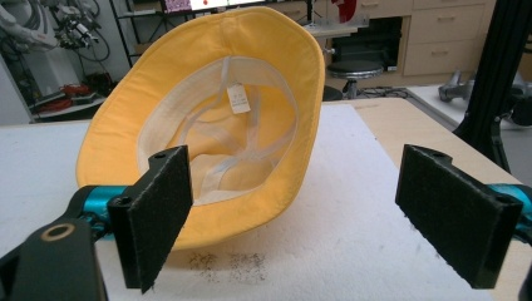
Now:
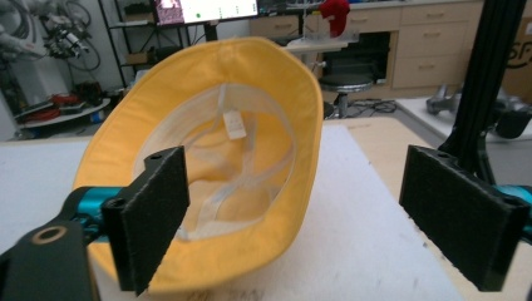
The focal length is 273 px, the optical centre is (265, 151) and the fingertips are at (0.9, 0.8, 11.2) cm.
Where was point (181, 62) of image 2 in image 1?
[184, 34]
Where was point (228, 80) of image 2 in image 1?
[232, 53]
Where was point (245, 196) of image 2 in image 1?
[248, 167]
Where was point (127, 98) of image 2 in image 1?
[131, 73]
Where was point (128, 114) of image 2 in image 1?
[132, 88]
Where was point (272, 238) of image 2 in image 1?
[272, 200]
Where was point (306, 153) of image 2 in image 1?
[307, 116]
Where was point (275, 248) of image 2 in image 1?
[274, 208]
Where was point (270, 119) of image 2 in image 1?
[274, 93]
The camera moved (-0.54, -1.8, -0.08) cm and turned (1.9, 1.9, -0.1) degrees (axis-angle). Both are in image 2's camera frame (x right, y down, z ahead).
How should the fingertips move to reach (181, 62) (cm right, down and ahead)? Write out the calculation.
Same point in image 1: (184, 34)
Lens distortion: small
Without the rotation = (184, 34) rotated by (-1.9, -1.9, 0.1) degrees = (175, 43)
Disparity in y = 43 − 62 = -19 px
Pixels from centre = 43 − 151 = -108 px
Depth = (focal length × move down − pixels from centre × move ahead) / disparity = (273 × (-1.8) − (-108) × (-0.08)) / (-19) = (-491.4 − 8.64) / (-19) = -500.04 / (-19) = 26.3 cm
Right of the camera = (x − centre x) × depth / focal length = (181 − 265) × 26.3 / 273 = -8.1 cm
Down from the camera = (y − centre y) × depth / focal length = (62 − 151) × 26.3 / 273 = -8.6 cm
Offset = (right, down, depth) − fingertips = (-8.1, -8.6, 26.3) − (0.9, 0.8, 11.2) = (-9.0, -9.4, 15.1) cm
If I closed now, would that point be between the fingertips? no
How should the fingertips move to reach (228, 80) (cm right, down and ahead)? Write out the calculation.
Same point in image 1: (232, 53)
Lens distortion: small, but the parallax is too slight for a reliable depth
Estimated depth ≈ 27.0 cm
Right of the camera = (x − centre x) × depth / focal length = (228 − 265) × 27.0 / 273 = -3.7 cm
Down from the camera = (y − centre y) × depth / focal length = (80 − 151) × 27.0 / 273 = -7.0 cm
Offset = (right, down, depth) − fingertips = (-3.7, -7.0, 27.0) − (0.9, 0.8, 11.2) = (-4.6, -7.8, 15.8) cm
If I closed now, would that point be between the fingertips? no
